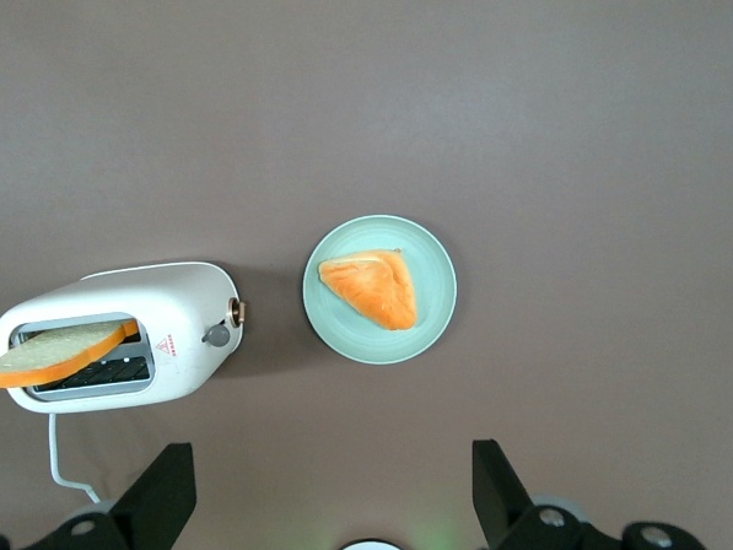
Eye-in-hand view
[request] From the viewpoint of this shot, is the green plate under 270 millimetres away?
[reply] nope
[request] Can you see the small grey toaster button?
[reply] yep
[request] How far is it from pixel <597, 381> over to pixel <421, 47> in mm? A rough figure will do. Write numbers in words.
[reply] five hundred six millimetres
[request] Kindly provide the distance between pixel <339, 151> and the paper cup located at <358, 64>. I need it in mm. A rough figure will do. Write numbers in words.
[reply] no paper cup in view
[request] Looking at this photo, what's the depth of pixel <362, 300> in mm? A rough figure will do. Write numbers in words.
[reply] five hundred ninety-seven millimetres
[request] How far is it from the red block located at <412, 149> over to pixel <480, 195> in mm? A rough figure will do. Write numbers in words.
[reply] not in this picture
